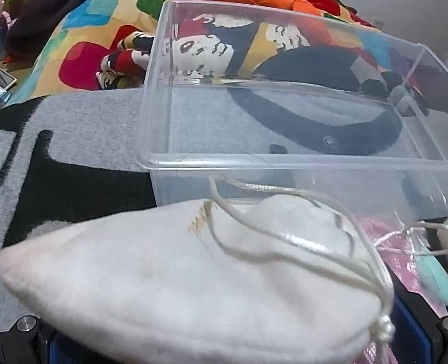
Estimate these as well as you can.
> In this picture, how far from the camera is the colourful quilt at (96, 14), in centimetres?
That's 57.5 cm.
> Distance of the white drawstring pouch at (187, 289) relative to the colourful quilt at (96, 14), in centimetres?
That's roughly 73.2 cm.
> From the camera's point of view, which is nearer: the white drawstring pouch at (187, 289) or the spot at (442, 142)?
It's the white drawstring pouch at (187, 289).
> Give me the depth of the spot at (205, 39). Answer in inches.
Estimated at 8.3 in.
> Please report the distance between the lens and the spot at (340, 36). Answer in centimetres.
That's 21.5 cm.
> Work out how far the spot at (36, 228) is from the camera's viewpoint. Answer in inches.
Roughly 5.7 in from the viewpoint.
